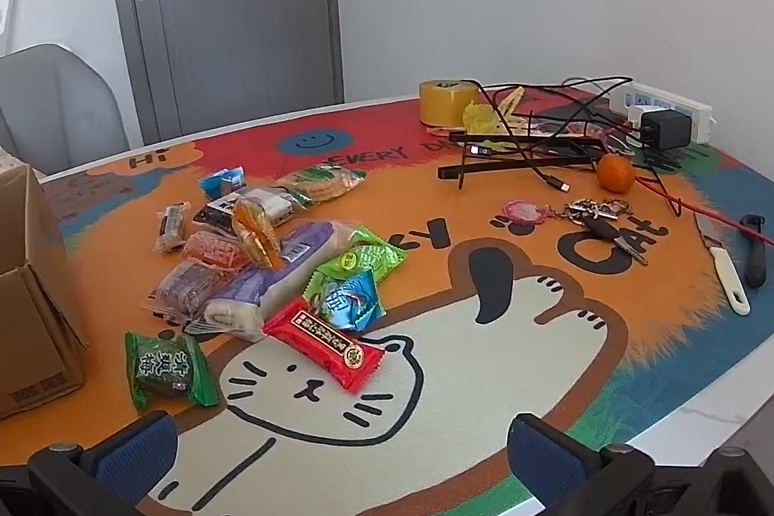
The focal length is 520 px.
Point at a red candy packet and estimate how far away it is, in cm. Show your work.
Position in the image: (349, 360)
Edges: (279, 311), (372, 375)
Apparent size = √((372 - 279)² + (375 - 311)²) = 113 px
Physical size ≈ 6.9 cm
Distance = focal length × physical size / apparent size = 520 × 6.9 / 113 = 31.8 cm
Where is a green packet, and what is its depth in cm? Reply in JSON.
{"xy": [171, 367], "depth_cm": 28.4}
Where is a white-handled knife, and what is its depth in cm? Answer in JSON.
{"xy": [735, 294], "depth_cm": 33.4}
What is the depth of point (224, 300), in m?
0.33
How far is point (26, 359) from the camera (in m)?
0.27
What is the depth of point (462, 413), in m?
0.28
